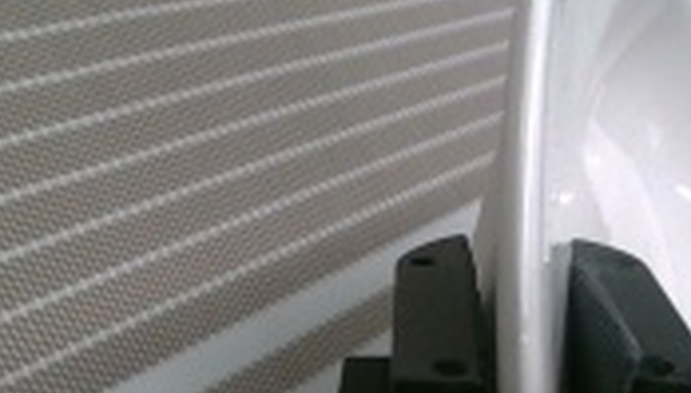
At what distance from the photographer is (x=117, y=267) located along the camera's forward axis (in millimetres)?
220

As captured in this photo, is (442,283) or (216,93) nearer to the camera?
(442,283)

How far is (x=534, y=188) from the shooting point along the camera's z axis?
89 millimetres

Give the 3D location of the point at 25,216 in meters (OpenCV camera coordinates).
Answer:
(-0.075, 0.005, 0.213)

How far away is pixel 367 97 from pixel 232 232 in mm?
78

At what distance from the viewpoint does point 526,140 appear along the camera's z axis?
3.58 inches

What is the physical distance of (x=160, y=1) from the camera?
0.864ft

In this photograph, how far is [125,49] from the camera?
24.9cm

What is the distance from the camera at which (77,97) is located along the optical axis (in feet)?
0.770

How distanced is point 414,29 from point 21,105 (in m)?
0.150

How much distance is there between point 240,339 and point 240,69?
85 mm

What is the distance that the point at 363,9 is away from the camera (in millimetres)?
313

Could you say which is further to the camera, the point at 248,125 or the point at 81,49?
the point at 248,125

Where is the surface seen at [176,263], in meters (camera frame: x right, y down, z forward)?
(-0.043, 0.018, 0.230)

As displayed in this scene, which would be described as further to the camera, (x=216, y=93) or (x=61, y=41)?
(x=216, y=93)

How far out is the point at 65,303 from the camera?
20.9 cm

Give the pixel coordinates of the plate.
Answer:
(665, 148)
